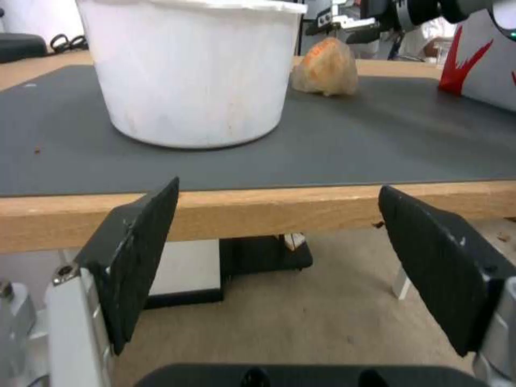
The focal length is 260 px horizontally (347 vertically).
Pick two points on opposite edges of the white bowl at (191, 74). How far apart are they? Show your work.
True size ≈ 18.7 cm
Edge pixels: (96, 74), (289, 74)
Apparent size = 289 − 96 = 193 px
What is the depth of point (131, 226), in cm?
9.1
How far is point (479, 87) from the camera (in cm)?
42.9
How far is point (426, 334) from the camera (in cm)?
104.4
